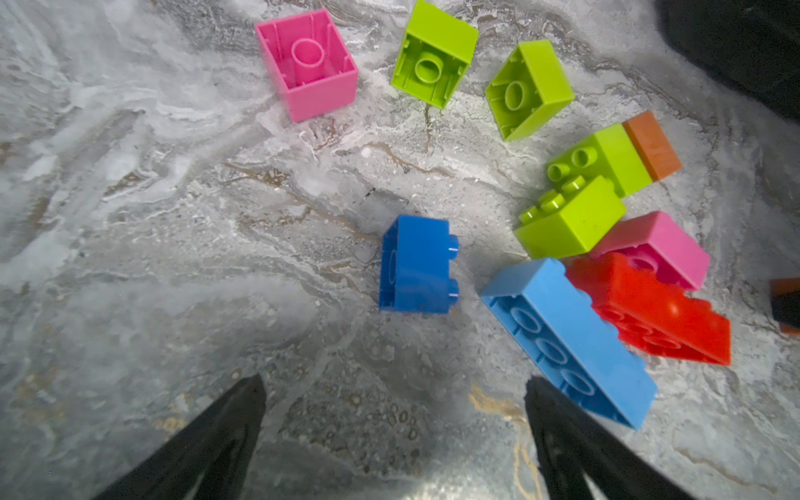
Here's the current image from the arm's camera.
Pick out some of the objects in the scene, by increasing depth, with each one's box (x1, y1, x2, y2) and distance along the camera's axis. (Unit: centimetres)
- blue toy brick: [379, 215, 459, 314], 9.8 cm
- blue toy brick: [480, 258, 657, 429], 10.4 cm
- orange toy brick: [566, 253, 731, 366], 11.5 cm
- lime green toy brick: [514, 175, 626, 259], 11.6 cm
- pink toy brick: [255, 9, 358, 122], 12.2 cm
- lime green toy brick: [391, 0, 479, 109], 12.5 cm
- pink toy brick: [590, 211, 710, 290], 12.5 cm
- lime green toy brick: [547, 124, 652, 198], 13.1 cm
- lime green toy brick: [485, 40, 575, 141], 13.8 cm
- orange toy brick: [622, 111, 682, 182], 13.9 cm

